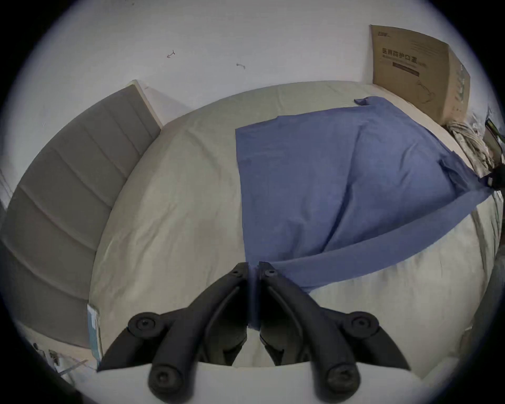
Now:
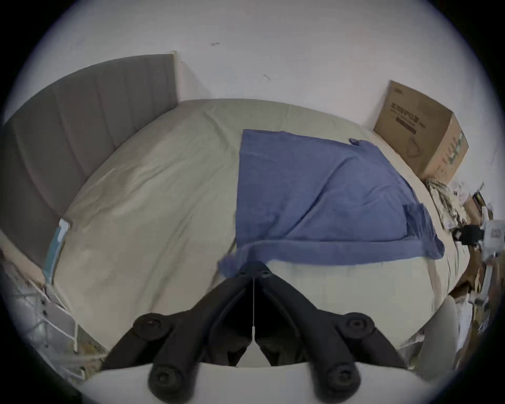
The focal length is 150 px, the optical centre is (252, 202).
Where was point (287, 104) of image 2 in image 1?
[273, 86]
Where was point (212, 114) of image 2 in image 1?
[195, 130]
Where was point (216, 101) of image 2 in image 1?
[197, 112]
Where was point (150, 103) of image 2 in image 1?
[128, 145]
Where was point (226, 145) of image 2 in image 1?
[219, 168]
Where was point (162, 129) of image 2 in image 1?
[149, 170]
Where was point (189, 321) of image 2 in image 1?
on the gripper
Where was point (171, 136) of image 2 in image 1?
[158, 176]
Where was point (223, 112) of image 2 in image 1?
[206, 123]
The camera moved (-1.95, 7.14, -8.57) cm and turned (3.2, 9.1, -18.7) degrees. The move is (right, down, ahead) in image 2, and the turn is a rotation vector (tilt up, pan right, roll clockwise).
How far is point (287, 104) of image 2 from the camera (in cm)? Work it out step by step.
In image 1: (273, 86)
Lens distortion: too large to triangulate
Depth by eye ≈ 81.8 cm
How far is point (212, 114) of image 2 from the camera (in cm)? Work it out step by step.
In image 1: (195, 130)
Lens distortion: too large to triangulate
Depth by eye ≈ 55.9 cm
